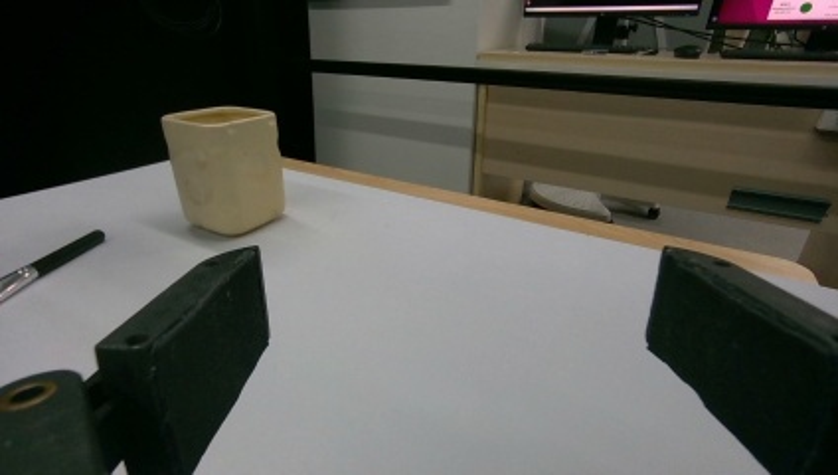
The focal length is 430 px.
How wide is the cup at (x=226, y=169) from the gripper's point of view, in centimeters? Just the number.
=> 10.0
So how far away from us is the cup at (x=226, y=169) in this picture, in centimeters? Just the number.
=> 38.1
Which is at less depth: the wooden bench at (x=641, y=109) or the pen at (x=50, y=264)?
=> pen
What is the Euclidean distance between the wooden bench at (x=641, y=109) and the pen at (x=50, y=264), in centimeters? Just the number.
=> 139.5
